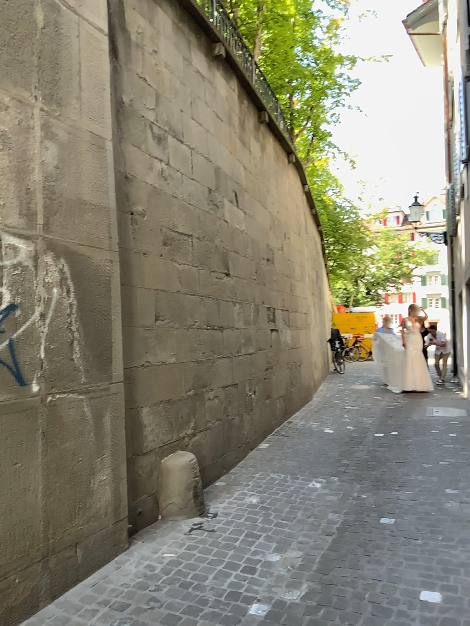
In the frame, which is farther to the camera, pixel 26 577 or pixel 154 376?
pixel 154 376

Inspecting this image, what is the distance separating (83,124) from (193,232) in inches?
68.4

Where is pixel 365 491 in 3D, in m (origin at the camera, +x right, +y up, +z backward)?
(1.09, -1.53, -4.44)

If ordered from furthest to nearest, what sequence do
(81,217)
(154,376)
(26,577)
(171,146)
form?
1. (171,146)
2. (154,376)
3. (81,217)
4. (26,577)

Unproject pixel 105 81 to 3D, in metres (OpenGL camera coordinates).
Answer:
(-0.89, 1.57, -3.56)

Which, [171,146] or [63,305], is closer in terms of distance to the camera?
[63,305]

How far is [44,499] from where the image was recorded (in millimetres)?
2891

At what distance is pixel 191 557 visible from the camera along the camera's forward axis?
336cm

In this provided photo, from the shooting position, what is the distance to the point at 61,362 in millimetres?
3061

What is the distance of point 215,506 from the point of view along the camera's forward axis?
14.0ft

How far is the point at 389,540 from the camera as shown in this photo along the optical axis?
351 cm

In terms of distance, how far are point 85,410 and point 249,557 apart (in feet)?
4.62

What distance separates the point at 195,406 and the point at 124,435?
3.70 ft

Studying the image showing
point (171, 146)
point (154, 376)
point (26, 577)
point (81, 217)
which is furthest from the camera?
point (171, 146)

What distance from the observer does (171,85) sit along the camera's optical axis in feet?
15.6

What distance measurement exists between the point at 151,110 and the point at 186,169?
683mm

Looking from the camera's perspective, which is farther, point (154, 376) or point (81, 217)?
point (154, 376)

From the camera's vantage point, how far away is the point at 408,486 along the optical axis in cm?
451

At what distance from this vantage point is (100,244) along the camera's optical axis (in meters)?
3.43

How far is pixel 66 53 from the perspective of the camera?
3217 millimetres

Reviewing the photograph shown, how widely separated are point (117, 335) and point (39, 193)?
1.06m

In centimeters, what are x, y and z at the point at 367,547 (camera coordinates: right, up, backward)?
(86, -155, -342)

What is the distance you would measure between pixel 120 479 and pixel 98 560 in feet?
1.67
